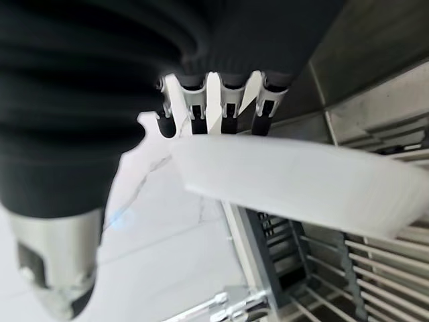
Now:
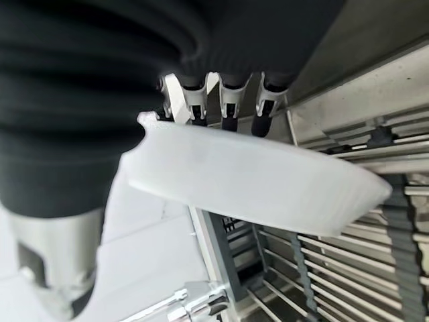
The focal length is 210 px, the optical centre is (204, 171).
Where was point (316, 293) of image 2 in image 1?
[367, 301]
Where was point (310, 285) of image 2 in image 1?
[360, 293]
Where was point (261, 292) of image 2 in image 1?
[305, 300]
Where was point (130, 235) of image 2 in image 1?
[170, 238]
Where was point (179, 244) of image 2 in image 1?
[217, 248]
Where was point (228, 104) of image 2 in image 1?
on the gripper
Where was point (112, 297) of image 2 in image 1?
[155, 297]
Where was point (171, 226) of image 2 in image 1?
[208, 230]
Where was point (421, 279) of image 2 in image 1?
out of view
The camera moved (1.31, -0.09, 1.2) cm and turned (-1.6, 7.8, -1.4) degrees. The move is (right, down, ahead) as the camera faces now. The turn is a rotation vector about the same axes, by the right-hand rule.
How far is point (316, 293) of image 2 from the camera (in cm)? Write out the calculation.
Match in image 1: (367, 301)
Lens distortion: small
Corrected for the turn = (367, 301) rotated by (1.6, -7.8, 1.4) degrees = (321, 286)
Shift in y = 286 − 293 = -7 px, too small to triangulate
Estimated depth ≈ 24.9 cm
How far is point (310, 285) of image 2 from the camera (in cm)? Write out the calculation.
Match in image 1: (360, 293)
Lens distortion: small
Corrected for the turn = (360, 293) rotated by (1.6, -7.8, 1.4) degrees = (315, 279)
Shift in y = 279 − 285 = -6 px, too small to triangulate
Estimated depth ≈ 25.3 cm
